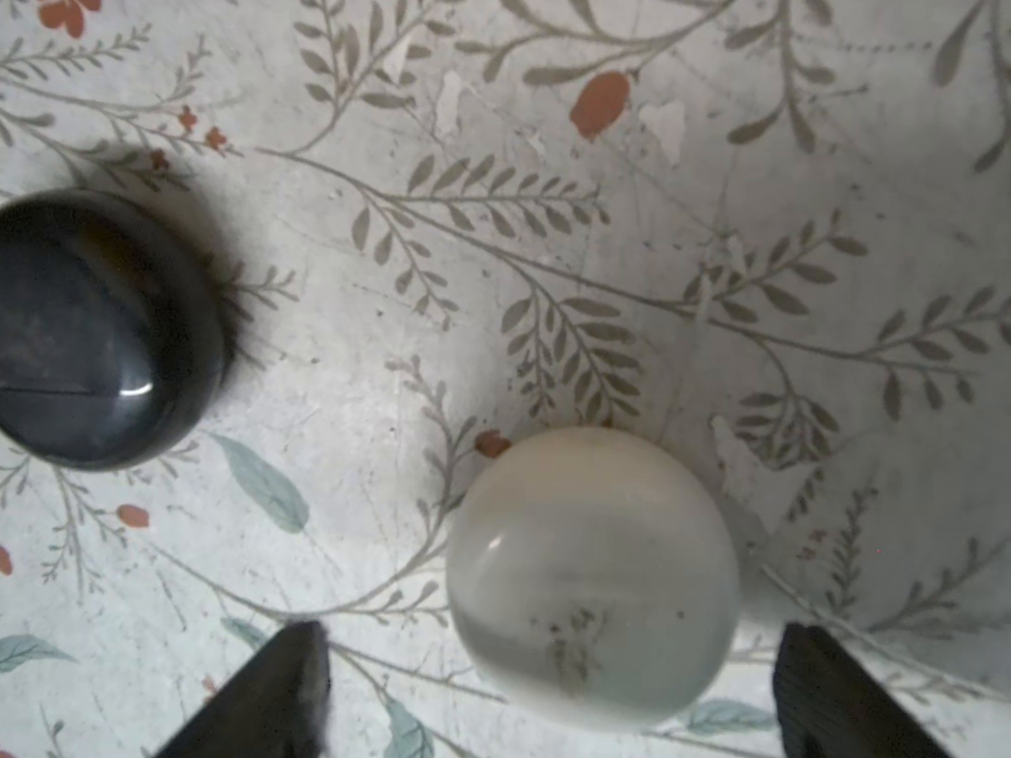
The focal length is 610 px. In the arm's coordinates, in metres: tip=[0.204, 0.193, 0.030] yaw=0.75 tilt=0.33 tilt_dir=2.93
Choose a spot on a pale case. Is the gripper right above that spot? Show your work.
Pale case: at (590, 576)
Going straight down, the gripper lands at: (564, 643)
Offset right in the image ≈ 0.004 m
Offset up in the image ≈ 0.011 m
Image right, in the arm's axes = (cos(yaw), sin(yaw)) = (cos(0.75), sin(0.75)) = (0.732, 0.682)
Image up, in the arm's axes = (-sin(yaw), cos(yaw)) = (-0.682, 0.732)
Move = offset right × image right + offset up × image up = 0.004 × (0.732, 0.682) + 0.011 × (-0.682, 0.732) = (-0.005, 0.011) m
Target = tip + move = (0.204, 0.193) + (-0.005, 0.011) = (0.199, 0.204) m
Length of the move = √((-0.005)² + 0.011²) = 0.012 m
Lined up (within 0.02 m)? 0.012 < 0.02, so yes
